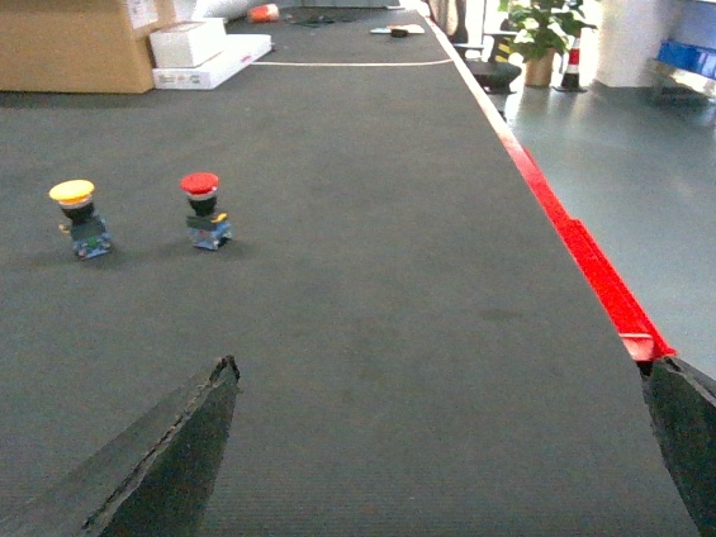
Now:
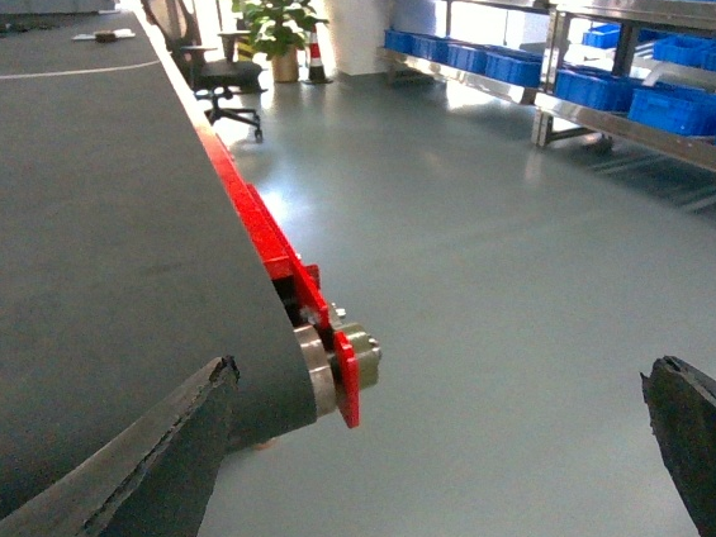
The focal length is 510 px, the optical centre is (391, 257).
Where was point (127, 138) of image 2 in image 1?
[434, 141]
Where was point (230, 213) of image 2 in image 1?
[561, 255]
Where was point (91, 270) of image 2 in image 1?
[424, 296]
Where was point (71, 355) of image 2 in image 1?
[420, 406]
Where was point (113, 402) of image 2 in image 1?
[473, 490]
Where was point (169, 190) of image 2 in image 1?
[486, 211]
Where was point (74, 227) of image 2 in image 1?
[398, 236]
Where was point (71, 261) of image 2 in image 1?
[402, 279]
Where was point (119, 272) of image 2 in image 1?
[453, 307]
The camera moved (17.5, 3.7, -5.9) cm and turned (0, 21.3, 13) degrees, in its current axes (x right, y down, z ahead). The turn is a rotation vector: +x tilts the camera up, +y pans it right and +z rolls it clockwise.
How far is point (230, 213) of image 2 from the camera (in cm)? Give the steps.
Match in image 1: (561, 255)
Lens distortion: small
Without the rotation = (561, 255) rotated by (0, -21.3, -13) degrees = (363, 240)
Disparity in x = 363 - 230 = 133 px
Pixels from centre = 363 - 391 = -28 px
Depth = (focal length * move right - pixels from centre * move ahead) / disparity = (510 * 17.5 - (-28) * (-5.9)) / 133 = (8925 - 165.2) / 133 = 8759.8 / 133 = 65.9 cm
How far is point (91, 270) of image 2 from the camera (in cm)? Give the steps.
Match in image 1: (424, 296)
Lens distortion: small
Without the rotation = (424, 296) rotated by (0, -21.3, -13) degrees = (240, 311)
Disparity in x = 240 - 91 = 149 px
Pixels from centre = 240 - 391 = -151 px
Depth = (focal length * move right - pixels from centre * move ahead) / disparity = (510 * 17.5 - (-151) * (-5.9)) / 149 = (8925 - 890.9) / 149 = 8034.1 / 149 = 53.9 cm
